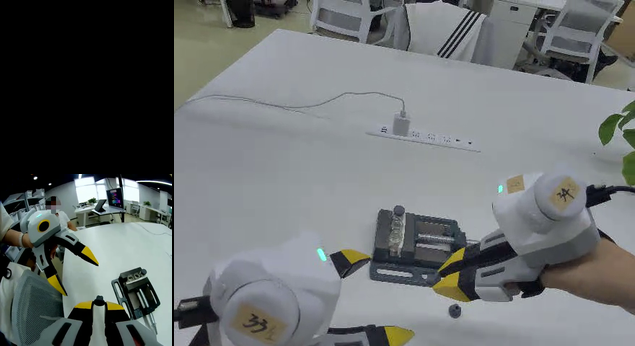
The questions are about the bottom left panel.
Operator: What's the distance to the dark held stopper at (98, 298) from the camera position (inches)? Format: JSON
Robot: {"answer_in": 4.5}
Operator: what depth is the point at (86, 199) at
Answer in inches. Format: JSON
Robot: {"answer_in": 125.3}
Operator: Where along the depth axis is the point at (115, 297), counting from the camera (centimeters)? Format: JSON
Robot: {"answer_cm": 20.3}
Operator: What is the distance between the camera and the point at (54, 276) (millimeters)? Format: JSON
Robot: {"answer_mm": 136}
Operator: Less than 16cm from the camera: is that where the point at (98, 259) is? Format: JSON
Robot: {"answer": false}
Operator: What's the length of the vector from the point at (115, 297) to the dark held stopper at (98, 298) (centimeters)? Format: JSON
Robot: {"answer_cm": 12.4}
